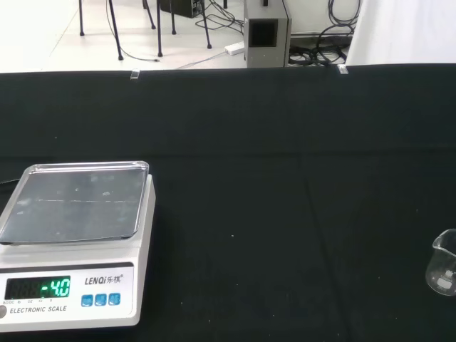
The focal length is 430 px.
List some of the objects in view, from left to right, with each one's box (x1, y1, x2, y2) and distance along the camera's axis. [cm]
white electronic scale: [0, 162, 155, 332], 55.9 cm
black cable: [195, 0, 244, 35], 315.8 cm
white power strip: [225, 41, 244, 56], 276.0 cm
gray metal box: [244, 0, 291, 68], 226.9 cm

